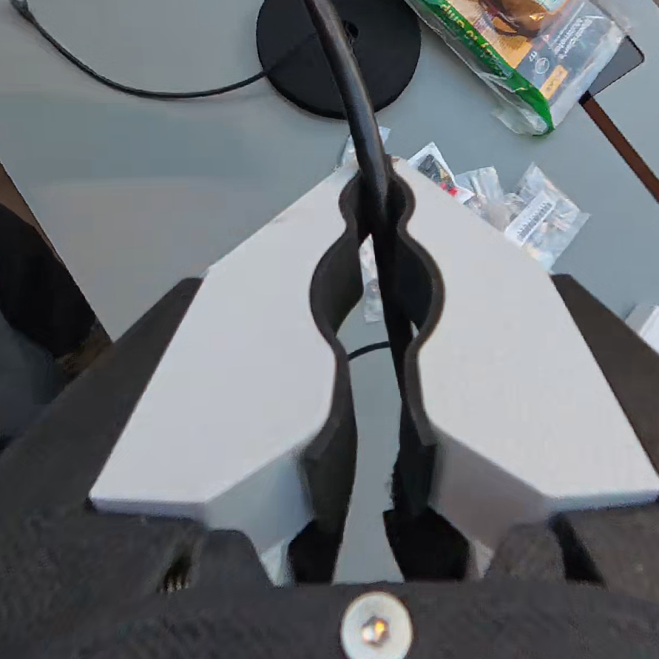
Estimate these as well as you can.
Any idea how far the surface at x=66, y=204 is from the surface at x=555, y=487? Roughly 26 inches
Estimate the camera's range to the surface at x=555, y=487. Roughly 3 inches
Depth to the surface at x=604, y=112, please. Roughly 26 inches
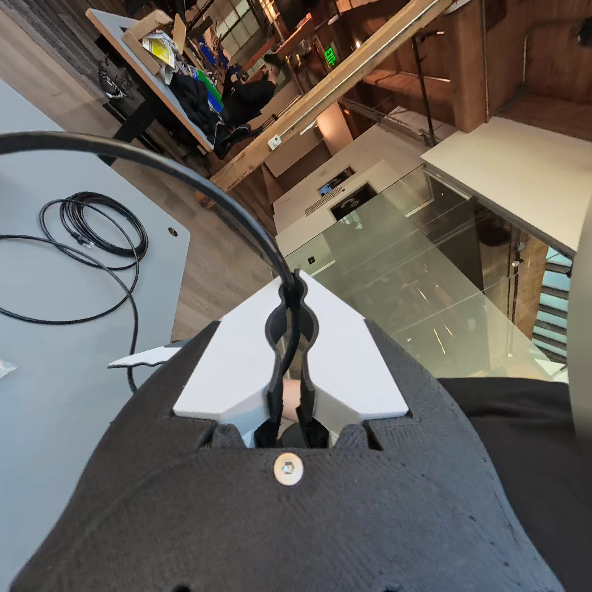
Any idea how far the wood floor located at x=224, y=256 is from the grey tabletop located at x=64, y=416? Roughly 97 inches
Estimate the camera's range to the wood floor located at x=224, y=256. Roughly 107 inches
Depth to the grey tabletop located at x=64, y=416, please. Roughly 14 inches
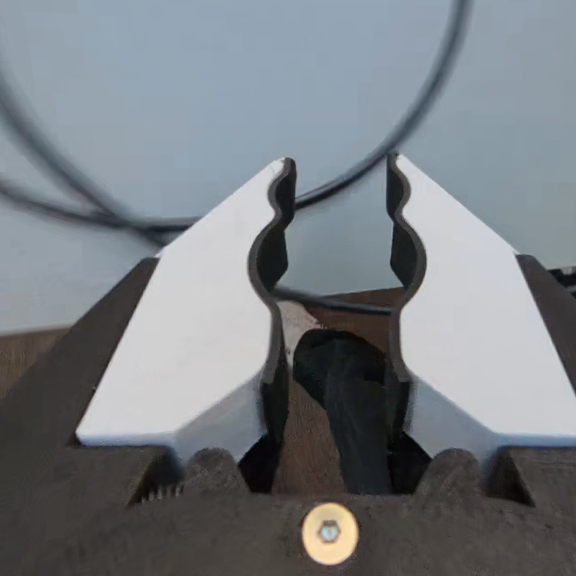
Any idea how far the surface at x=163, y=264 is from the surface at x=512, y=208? Roughly 8 inches
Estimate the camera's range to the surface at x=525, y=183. Roughly 9 inches
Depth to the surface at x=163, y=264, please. Roughly 4 inches
